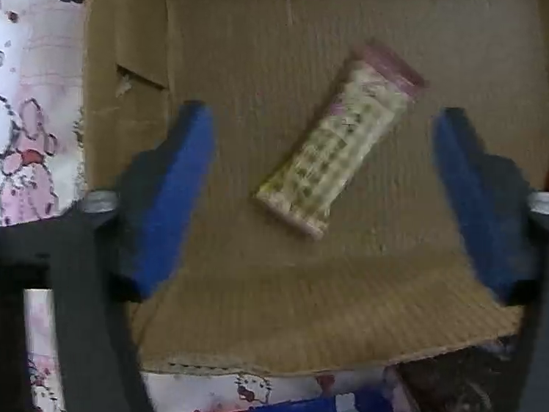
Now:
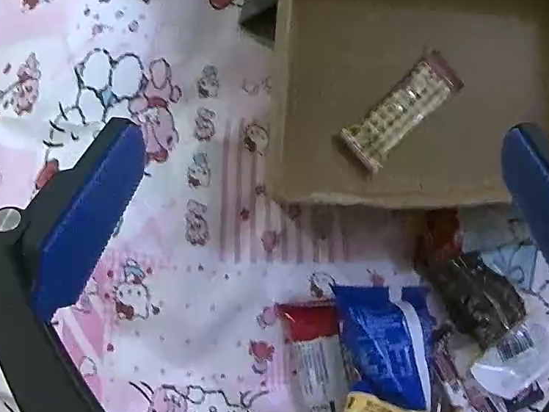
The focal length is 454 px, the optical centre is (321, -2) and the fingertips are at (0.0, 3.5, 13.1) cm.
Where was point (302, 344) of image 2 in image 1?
out of view
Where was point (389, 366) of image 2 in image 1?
out of view
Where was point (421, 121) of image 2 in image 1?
[369, 154]
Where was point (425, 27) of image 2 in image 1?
[370, 17]
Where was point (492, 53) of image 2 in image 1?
[472, 43]
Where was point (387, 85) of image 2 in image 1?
[312, 111]
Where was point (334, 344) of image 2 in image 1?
out of view
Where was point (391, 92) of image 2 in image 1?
[317, 122]
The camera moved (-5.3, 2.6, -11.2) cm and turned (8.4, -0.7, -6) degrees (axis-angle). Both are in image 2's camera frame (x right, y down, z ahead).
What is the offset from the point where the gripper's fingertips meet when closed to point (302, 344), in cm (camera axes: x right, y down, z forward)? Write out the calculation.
In image 1: out of view, so can't triangulate
Estimated depth ~ 20.2 cm
Right of the camera ~ -1.1 cm
Down from the camera ~ 19.6 cm
Offset = (right, down, depth) - fingertips = (-1.1, 19.6, 20.2) - (0.0, 3.5, 13.1) = (-1.1, 16.1, 7.1) cm
Between the fingers? no
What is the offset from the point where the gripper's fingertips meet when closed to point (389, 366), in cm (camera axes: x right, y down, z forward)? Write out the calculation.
In image 1: out of view, so can't triangulate
Estimated depth ~ 17.4 cm
Right of the camera ~ 3.5 cm
Down from the camera ~ 18.9 cm
Offset = (right, down, depth) - fingertips = (3.5, 18.9, 17.4) - (0.0, 3.5, 13.1) = (3.5, 15.4, 4.3) cm
Between the fingers? no
